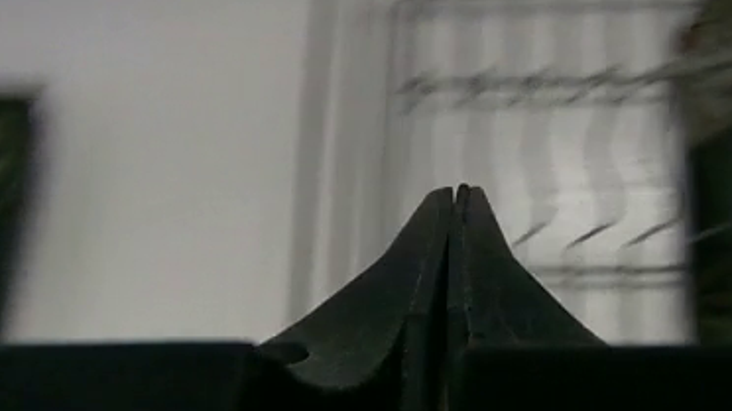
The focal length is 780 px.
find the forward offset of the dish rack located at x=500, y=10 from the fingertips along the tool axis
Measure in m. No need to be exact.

Approx. 0.28 m

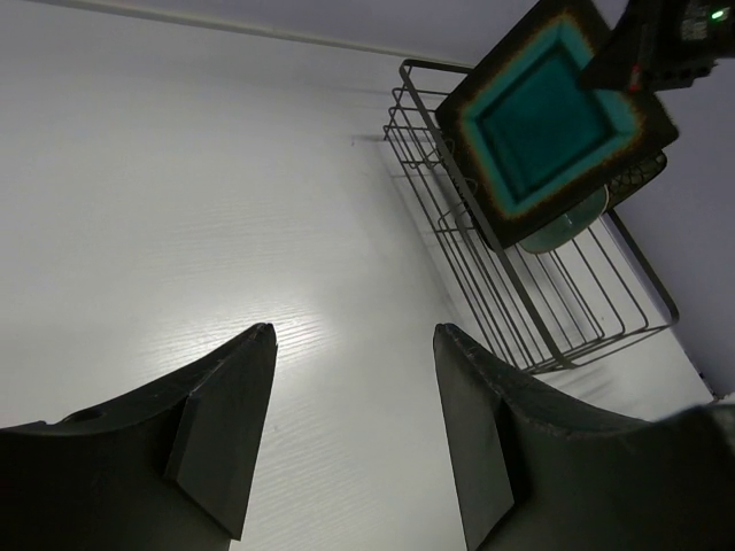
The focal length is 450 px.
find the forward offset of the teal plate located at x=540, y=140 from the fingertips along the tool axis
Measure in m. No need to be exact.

Approx. 0.33 m

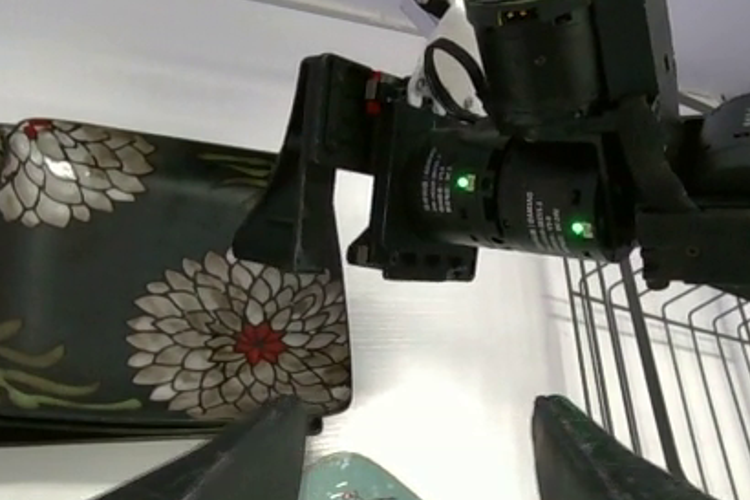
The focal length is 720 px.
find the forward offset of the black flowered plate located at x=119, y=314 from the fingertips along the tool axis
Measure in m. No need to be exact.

Approx. 0.18 m

